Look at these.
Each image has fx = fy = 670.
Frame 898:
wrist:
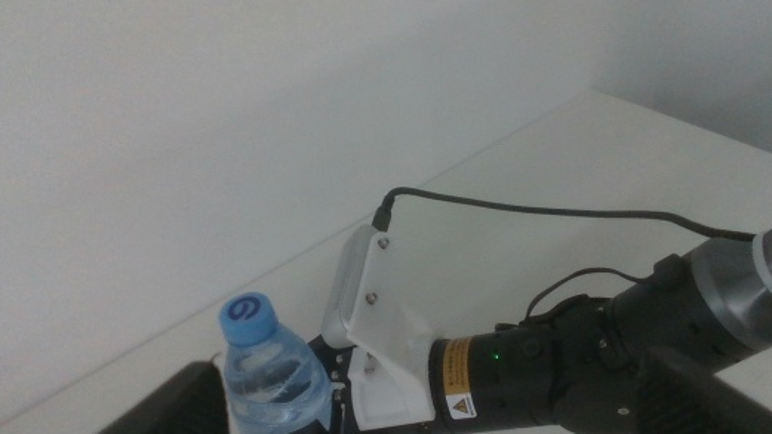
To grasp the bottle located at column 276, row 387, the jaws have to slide left.
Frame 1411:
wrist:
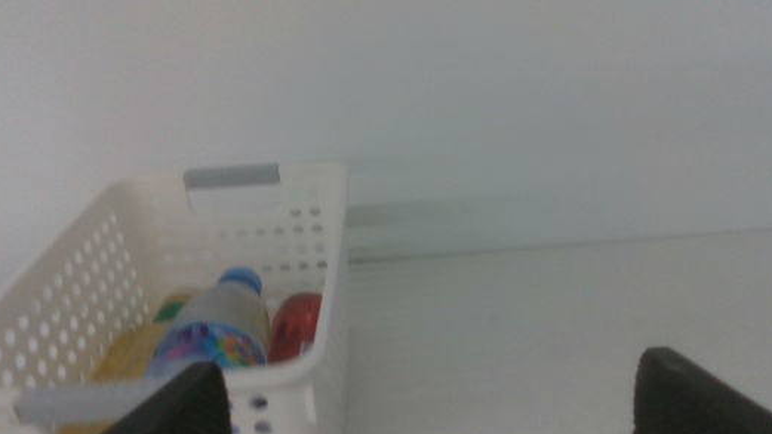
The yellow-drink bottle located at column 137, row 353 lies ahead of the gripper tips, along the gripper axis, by 0.322 m.
